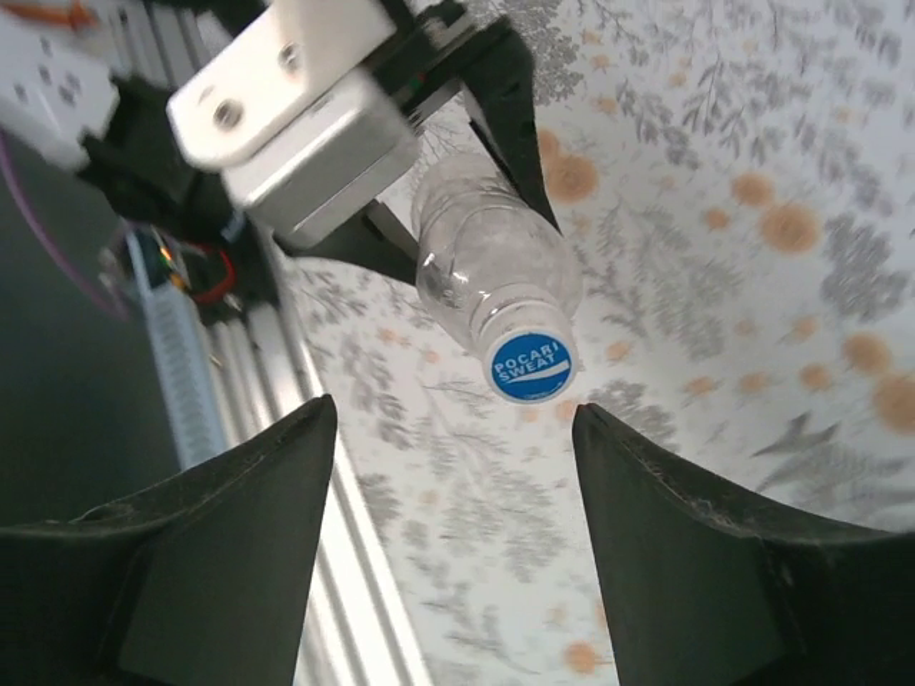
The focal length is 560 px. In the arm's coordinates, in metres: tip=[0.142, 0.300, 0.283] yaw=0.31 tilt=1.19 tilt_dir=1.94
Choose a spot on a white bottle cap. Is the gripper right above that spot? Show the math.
White bottle cap: at (525, 342)
Going straight down, the gripper lands at: (510, 486)
Error right in the image ≈ 0.019 m
Error up in the image ≈ 0.022 m
Image right, in the arm's axes = (cos(yaw), sin(yaw)) = (cos(0.31), sin(0.31)) = (0.952, 0.305)
Image up, in the arm's axes = (-sin(yaw), cos(yaw)) = (-0.305, 0.952)
Move = error right * image right + error up * image up = 0.019 * (0.952, 0.305) + 0.022 * (-0.305, 0.952) = (0.011, 0.027) m
New position = tip + move = (0.142, 0.300) + (0.011, 0.027) = (0.153, 0.327) m
Length of the move = sqrt(0.011^2 + 0.027^2) = 0.029 m
Lined up (within 0.02 m)? 0.029 >= 0.02, so no
